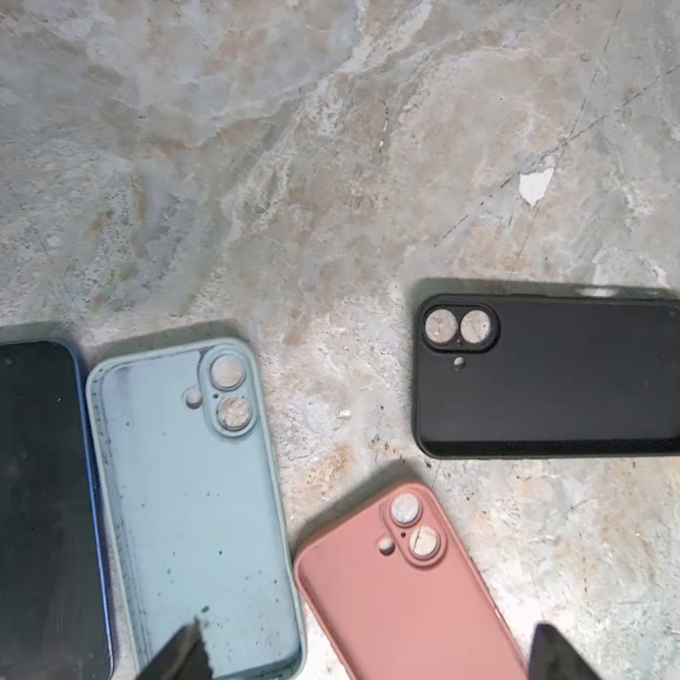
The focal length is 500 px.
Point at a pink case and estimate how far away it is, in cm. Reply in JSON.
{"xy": [409, 638], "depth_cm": 24.1}
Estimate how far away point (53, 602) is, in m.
0.216
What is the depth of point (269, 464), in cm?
22.6
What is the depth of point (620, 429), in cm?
25.4
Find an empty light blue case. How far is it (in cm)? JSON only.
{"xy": [193, 521], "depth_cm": 22.9}
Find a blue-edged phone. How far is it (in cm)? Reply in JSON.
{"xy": [9, 521], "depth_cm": 21.4}
